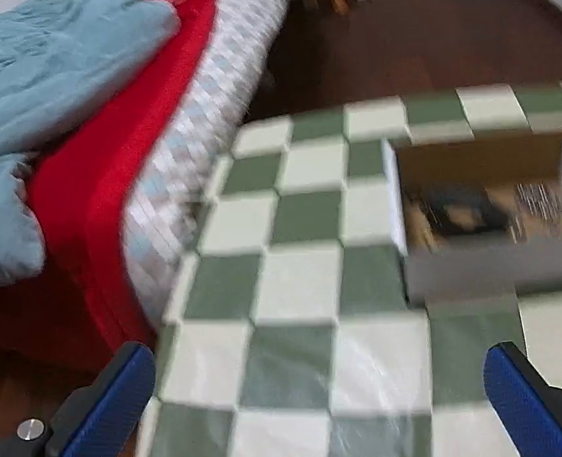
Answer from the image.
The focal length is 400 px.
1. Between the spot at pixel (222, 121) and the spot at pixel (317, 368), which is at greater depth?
Depth comparison of the spot at pixel (222, 121) and the spot at pixel (317, 368): the farther is the spot at pixel (222, 121).
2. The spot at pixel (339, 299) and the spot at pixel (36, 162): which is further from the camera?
Given the spot at pixel (339, 299) and the spot at pixel (36, 162), the farther one from the lens is the spot at pixel (36, 162).
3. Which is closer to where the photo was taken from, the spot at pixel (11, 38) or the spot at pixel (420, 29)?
Out of the spot at pixel (11, 38) and the spot at pixel (420, 29), closest to the camera is the spot at pixel (11, 38).
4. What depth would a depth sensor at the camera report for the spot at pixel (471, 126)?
Along the camera's viewing axis, the spot at pixel (471, 126) is 0.417 meters out.
